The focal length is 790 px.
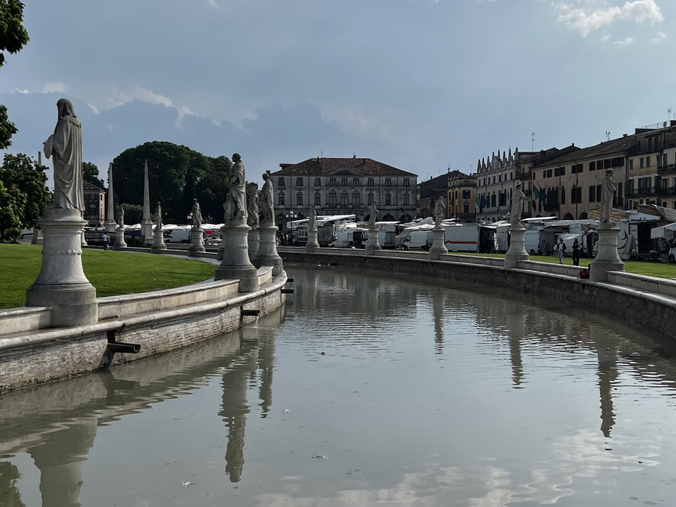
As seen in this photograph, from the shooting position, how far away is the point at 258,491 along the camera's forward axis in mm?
7655

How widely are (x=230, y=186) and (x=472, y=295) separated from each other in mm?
12068

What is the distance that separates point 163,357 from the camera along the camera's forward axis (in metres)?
15.8

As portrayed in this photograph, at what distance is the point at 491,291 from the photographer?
31.8 metres

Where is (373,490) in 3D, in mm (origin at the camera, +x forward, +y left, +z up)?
(7584, -348, -2257)

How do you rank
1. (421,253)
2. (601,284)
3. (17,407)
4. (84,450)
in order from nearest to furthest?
1. (84,450)
2. (17,407)
3. (601,284)
4. (421,253)

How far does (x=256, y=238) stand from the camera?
31398mm

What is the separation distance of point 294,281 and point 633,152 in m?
47.0

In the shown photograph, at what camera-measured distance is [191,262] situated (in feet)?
116

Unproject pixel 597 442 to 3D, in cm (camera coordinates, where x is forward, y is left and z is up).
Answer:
(917, -305, -222)

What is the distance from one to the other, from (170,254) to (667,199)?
4298 centimetres

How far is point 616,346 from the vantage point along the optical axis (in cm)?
1673

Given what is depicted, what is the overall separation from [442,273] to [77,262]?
26.3 meters

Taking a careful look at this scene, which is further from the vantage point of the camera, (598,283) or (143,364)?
(598,283)

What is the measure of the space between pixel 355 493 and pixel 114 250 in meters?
40.5

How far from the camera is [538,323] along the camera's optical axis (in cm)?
2110

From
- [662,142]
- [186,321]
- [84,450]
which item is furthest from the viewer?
[662,142]

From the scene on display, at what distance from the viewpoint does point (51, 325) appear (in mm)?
13395

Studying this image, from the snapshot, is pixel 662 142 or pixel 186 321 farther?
pixel 662 142

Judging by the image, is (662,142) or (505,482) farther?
(662,142)

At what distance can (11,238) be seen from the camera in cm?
1674

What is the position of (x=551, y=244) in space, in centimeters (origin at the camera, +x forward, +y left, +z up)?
(5031, -1381, 60)

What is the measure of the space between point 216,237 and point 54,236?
54.6 meters
